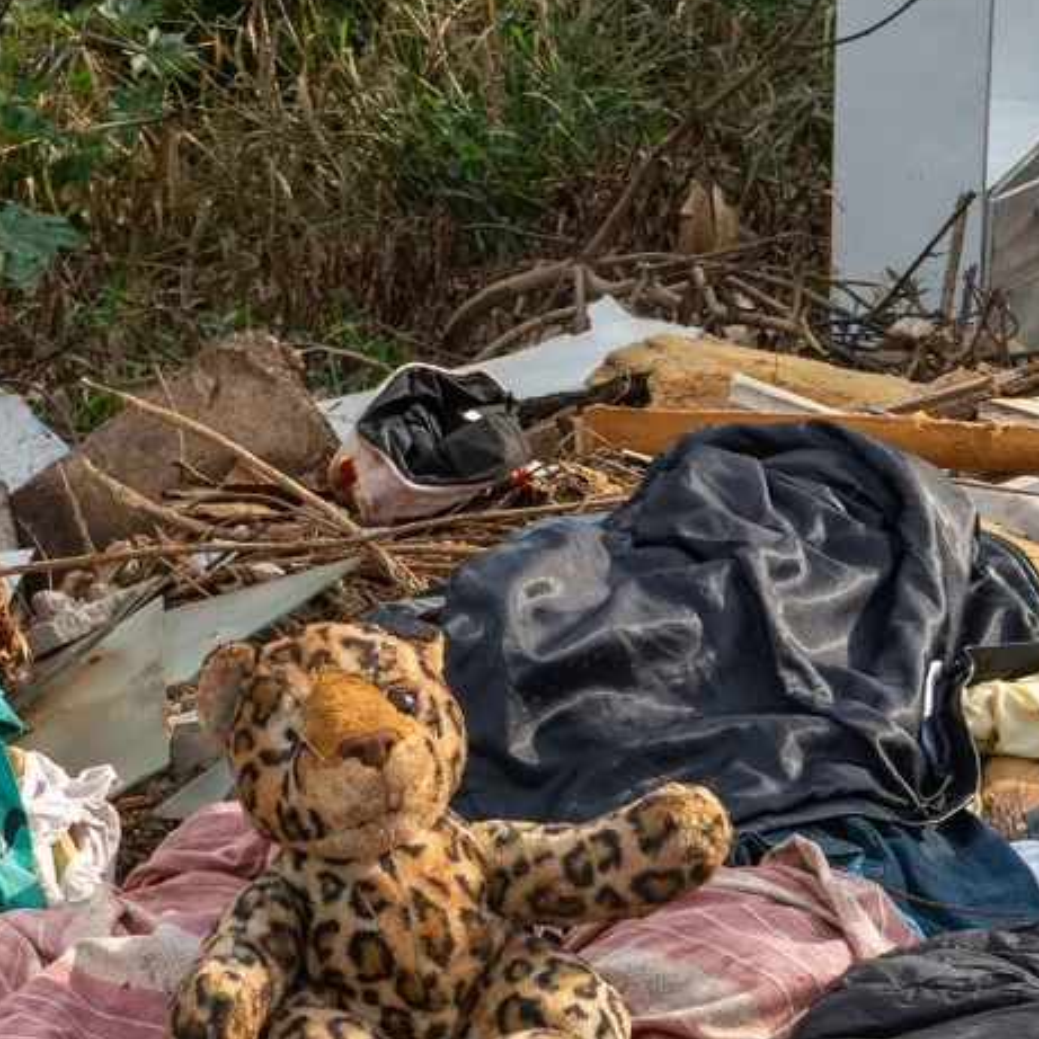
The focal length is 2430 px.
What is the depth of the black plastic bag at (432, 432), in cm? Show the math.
Edges: (354, 424), (526, 424)
Actual size ~ 32.3 cm
Size in the image = 526 - 354 = 172 px
Distance from the camera = focal length * actual size / size in the image = 2430 * 32.3 / 172 = 456.3 cm
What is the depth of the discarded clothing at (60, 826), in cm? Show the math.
Edges: (38, 752), (68, 904)
Actual size ~ 22.9 cm
Size in the image = sqrt((68 - 38)**2 + (904 - 752)**2) = 155 px
Distance from the camera = focal length * actual size / size in the image = 2430 * 22.9 / 155 = 359.0 cm
